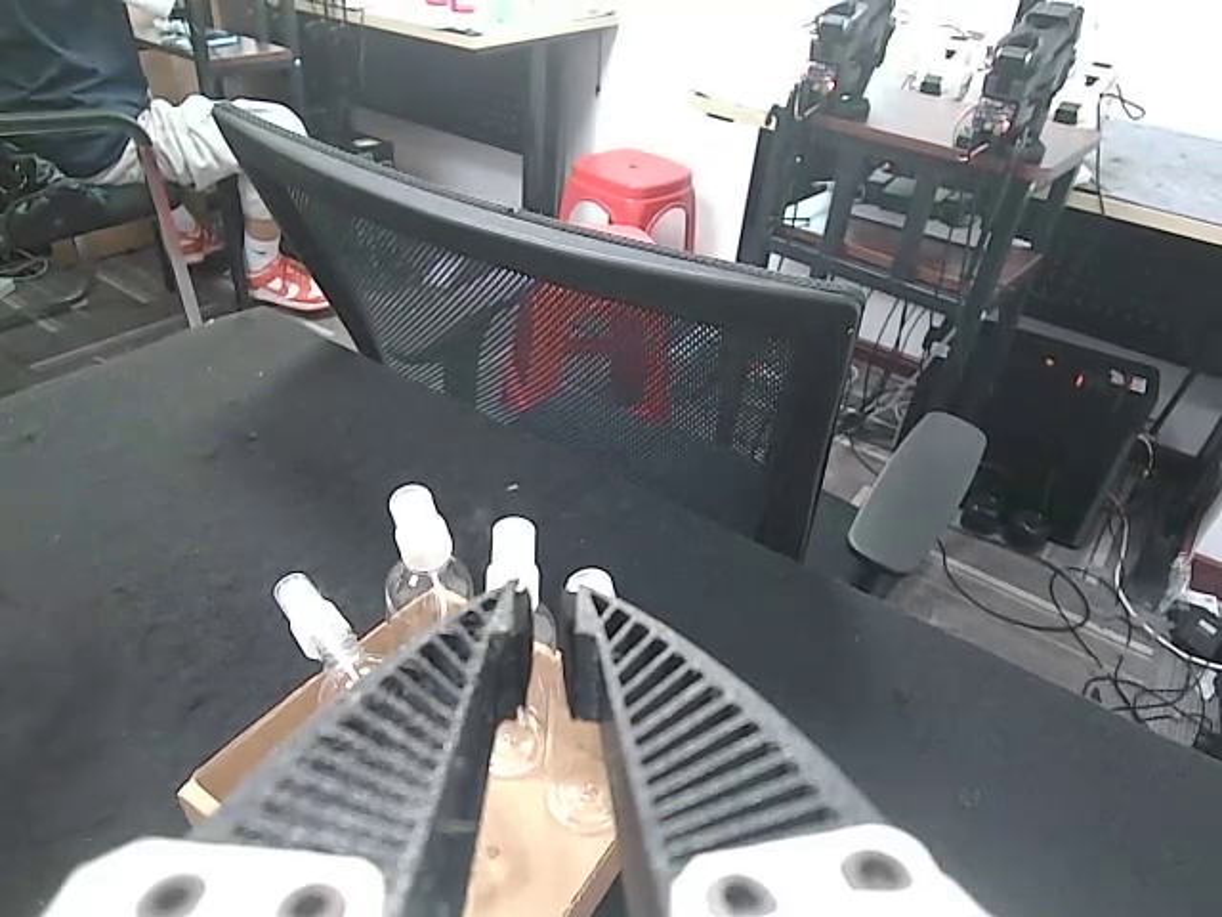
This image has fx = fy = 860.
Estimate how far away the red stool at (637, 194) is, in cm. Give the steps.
Real size ≈ 28.2 cm
Endpoints: (569, 178), (693, 207)
Apparent size = √((693 − 569)² + (207 − 178)²) = 127 px
Depth = focal length × real size / apparent size = 860 × 28.2 / 127 = 191.0 cm
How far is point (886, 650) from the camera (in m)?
0.474
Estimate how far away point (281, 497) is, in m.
0.553
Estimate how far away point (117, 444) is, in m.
0.587
